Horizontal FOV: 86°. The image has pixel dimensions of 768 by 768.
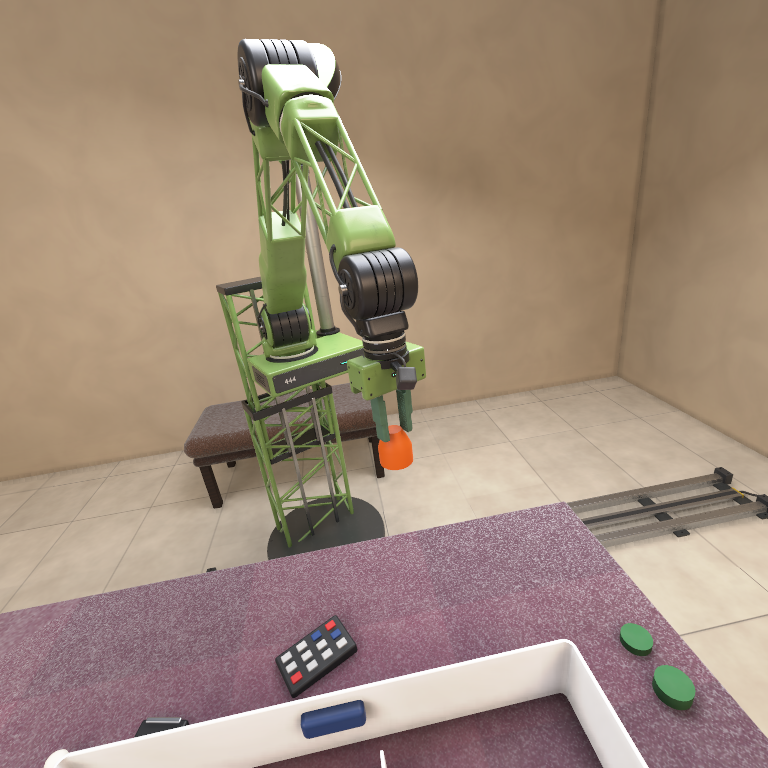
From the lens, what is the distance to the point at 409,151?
2.540 m

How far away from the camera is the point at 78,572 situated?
80.94 inches

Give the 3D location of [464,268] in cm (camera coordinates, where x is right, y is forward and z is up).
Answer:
(55.7, 286.4, 79.9)

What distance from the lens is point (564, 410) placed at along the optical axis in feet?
9.732

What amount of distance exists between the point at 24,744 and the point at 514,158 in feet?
10.372

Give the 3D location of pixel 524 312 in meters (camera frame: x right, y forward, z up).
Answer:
(1.036, 3.054, 0.527)

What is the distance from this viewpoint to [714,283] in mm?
2392

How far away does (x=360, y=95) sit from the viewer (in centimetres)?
239.3

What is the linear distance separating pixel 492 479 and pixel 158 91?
281.9 centimetres

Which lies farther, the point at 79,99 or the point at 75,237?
the point at 75,237

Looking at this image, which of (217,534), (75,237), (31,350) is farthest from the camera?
(31,350)

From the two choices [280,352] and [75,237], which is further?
[75,237]

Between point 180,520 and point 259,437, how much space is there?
48.89 inches

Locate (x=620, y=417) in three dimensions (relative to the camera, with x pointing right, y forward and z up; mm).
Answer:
(1597, 2795, -226)

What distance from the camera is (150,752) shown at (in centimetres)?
56.4

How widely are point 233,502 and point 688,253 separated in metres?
3.125

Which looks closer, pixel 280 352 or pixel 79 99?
pixel 280 352

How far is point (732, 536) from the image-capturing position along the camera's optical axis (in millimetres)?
1806

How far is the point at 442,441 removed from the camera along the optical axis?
2.775 m

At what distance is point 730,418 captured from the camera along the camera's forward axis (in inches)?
95.71

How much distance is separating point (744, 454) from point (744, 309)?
2.619ft

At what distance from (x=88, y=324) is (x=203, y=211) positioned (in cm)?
104.7

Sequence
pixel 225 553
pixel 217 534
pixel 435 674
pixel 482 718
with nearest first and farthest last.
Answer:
pixel 435 674 → pixel 482 718 → pixel 225 553 → pixel 217 534
